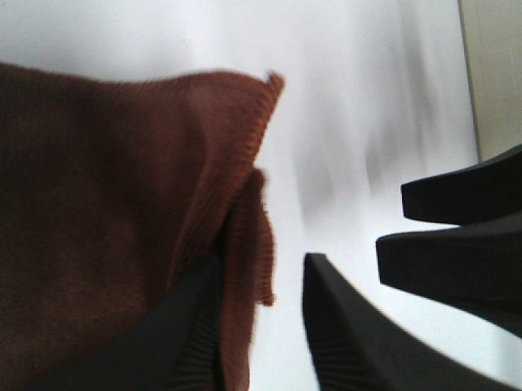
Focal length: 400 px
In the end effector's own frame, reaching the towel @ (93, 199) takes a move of 0.071 m left, 0.001 m up and 0.060 m forward.
